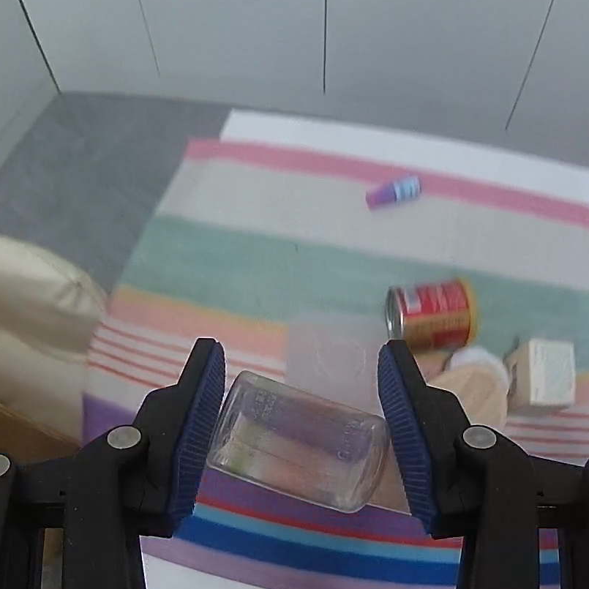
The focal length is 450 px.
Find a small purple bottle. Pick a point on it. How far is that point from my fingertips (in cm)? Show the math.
Where the fingertips would meet: pixel (296, 357), depth ≈ 13.1 cm
Small purple bottle: pixel (394, 192), depth ≈ 43.8 cm
Forward = object depth - fingertip depth = 43.8 - 13.1 = 30.7 cm
Right of the fingertips ≈ 9.7 cm
Down from the fingertips ≈ -8.3 cm
Straight-line distance = sqrt(forward^2 + right^2 + down^2) = sqrt(30.7^2 + 9.7^2 + (-8.3)^2) = 33.2 cm
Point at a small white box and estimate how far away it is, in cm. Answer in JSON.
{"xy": [546, 374], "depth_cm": 29.6}
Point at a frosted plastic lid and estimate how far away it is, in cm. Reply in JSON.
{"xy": [331, 356], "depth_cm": 36.5}
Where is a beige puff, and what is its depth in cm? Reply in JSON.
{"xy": [477, 385], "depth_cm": 29.5}
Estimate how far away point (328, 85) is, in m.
1.071
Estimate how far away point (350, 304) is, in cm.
39.1
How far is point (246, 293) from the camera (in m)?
0.398
